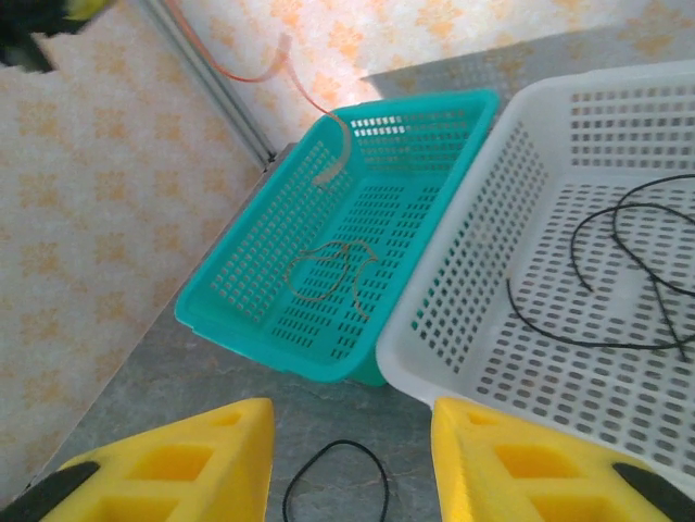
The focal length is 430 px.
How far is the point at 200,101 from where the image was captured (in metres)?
0.751

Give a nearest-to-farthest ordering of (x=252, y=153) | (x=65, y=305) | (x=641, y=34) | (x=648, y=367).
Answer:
(x=648, y=367)
(x=641, y=34)
(x=65, y=305)
(x=252, y=153)

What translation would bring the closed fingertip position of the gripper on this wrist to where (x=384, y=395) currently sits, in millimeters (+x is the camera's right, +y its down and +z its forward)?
(31, 96, 310)

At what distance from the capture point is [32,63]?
210mm

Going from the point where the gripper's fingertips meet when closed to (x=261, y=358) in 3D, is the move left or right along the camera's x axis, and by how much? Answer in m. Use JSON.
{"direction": "left", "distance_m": 0.076}

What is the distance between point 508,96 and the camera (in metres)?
0.540

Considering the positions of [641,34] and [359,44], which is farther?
[359,44]

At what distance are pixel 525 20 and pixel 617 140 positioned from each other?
169 mm

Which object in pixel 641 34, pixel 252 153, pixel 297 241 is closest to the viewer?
pixel 641 34

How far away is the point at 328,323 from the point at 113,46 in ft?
1.751

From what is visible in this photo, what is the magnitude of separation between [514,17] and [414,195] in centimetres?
22.6

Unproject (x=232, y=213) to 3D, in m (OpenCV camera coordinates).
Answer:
(-0.234, -0.086, 0.835)

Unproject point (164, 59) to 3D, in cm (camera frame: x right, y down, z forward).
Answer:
(-30.8, -32.5, 69.2)

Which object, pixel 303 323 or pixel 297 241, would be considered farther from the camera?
pixel 297 241

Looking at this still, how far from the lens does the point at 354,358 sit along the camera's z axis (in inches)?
12.06

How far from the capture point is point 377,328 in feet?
1.033

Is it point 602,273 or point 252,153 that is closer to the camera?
point 602,273

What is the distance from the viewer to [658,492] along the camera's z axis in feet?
0.190

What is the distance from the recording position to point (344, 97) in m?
0.667

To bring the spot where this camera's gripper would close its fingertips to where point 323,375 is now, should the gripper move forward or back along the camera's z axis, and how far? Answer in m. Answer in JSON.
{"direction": "forward", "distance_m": 0.217}

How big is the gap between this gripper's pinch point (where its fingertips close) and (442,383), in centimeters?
27.1

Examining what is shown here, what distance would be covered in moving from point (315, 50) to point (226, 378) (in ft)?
1.554

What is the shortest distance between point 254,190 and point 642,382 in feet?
2.075

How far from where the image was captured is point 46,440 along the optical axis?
61.7 cm

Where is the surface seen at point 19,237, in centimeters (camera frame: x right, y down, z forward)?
(-44.8, -2.7, 56.6)

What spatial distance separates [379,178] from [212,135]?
14.15 inches

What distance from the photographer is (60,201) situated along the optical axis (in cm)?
59.9
